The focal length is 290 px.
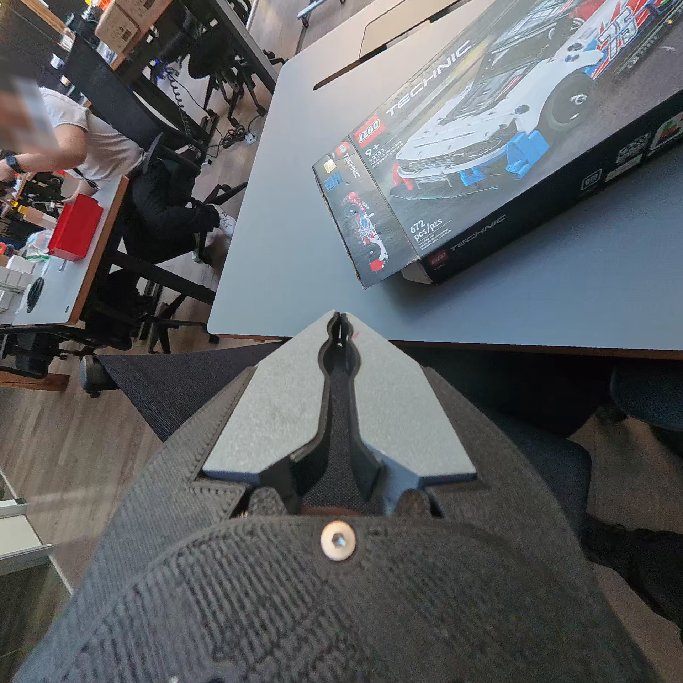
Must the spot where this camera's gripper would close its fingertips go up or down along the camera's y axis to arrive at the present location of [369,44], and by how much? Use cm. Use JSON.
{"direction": "up", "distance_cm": 59.6}

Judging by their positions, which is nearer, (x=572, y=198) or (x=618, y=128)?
(x=618, y=128)

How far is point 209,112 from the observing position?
2857mm

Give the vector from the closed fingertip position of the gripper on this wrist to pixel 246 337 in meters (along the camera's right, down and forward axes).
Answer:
(-0.185, 0.007, 0.405)

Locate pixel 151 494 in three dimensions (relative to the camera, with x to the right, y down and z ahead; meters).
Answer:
(-0.040, 0.032, 0.060)

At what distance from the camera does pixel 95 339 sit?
1513 millimetres

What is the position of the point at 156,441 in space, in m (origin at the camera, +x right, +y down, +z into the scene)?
(-1.268, 0.690, 1.966)

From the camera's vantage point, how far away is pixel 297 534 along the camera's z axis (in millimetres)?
51

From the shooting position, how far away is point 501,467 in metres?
0.066

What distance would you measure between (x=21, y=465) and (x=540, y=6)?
17.405 feet

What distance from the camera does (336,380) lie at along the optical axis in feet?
1.199

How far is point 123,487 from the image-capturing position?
2.051m

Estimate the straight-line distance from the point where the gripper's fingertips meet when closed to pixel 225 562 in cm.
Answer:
11.9

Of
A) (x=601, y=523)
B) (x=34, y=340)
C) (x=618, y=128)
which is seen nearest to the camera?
(x=618, y=128)

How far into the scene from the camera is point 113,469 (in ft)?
7.226

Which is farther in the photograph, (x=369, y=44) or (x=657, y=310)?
(x=369, y=44)

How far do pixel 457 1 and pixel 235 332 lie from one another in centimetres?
69.9

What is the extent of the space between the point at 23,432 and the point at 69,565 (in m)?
2.472

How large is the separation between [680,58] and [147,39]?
2704mm

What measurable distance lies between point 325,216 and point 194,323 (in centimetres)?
171.5

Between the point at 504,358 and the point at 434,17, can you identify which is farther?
the point at 434,17

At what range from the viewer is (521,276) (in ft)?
1.039

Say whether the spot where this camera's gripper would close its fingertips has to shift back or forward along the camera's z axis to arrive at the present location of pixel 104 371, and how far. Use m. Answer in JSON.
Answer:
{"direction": "forward", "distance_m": 0.154}

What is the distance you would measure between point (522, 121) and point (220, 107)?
360.8cm

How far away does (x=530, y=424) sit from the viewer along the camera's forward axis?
358 millimetres

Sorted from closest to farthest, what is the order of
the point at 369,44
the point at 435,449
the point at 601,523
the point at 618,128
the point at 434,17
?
the point at 435,449
the point at 618,128
the point at 434,17
the point at 369,44
the point at 601,523

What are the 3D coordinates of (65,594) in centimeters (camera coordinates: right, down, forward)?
(-203.3, 186.6, 210.9)
